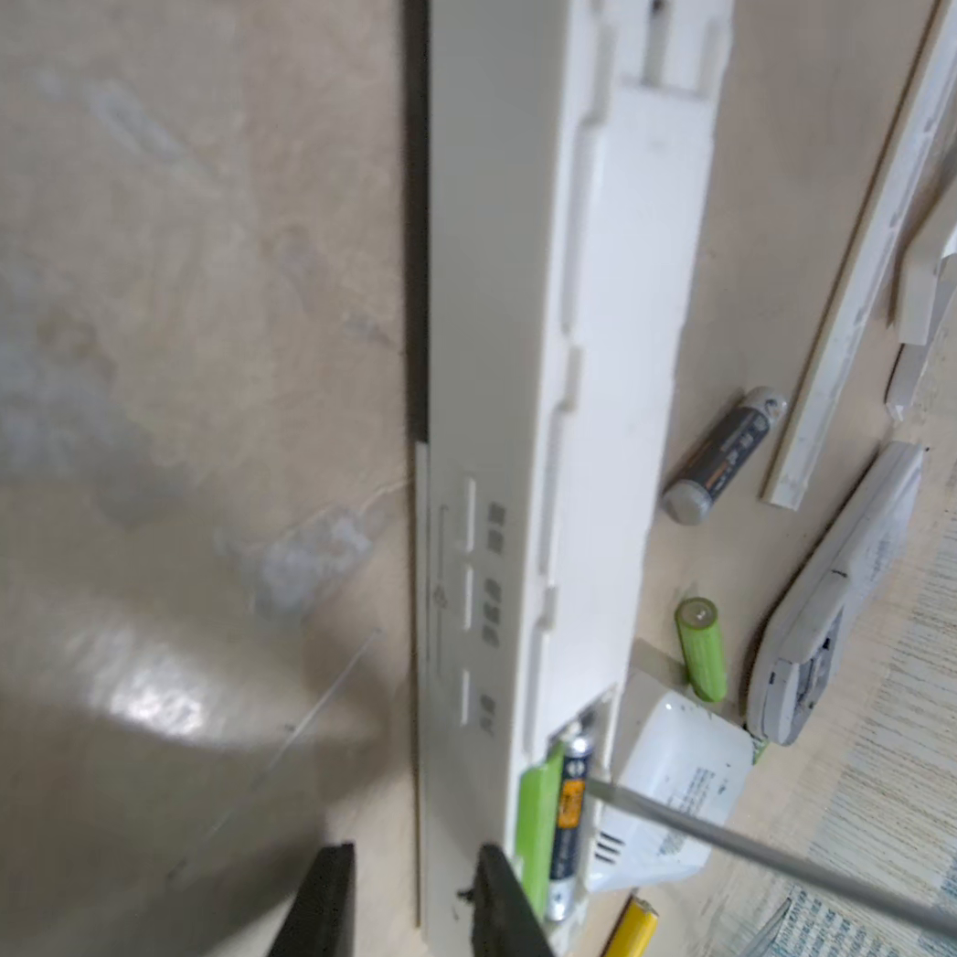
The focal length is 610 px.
Q: Which piece, right or left, would the small white remote @ (x=807, y=644) land in if the picture were sliced top to bottom at a point between the small white remote @ (x=807, y=644) and the long white remote control @ (x=557, y=398)?
A: Right
Q: Could the gripper sweep through the whole left half of the photo and hit the small white remote @ (x=807, y=644)?
A: No
Q: If a robot cleared objects in order of distance from the camera, farthest first, would the small white remote @ (x=807, y=644) be cleared before the lime green battery @ (x=538, y=825)?
A: Yes
Q: Comparing closeness to the camera, which of these claims is a mistake: the small white remote @ (x=807, y=644) is nearer or the lime green battery @ (x=538, y=825) is nearer?
A: The small white remote is nearer
Q: Were the photo printed and hung upside down on a wall, which of the small white remote @ (x=807, y=644) or the long white remote control @ (x=557, y=398) would be seen nearer the ceiling?
A: The small white remote
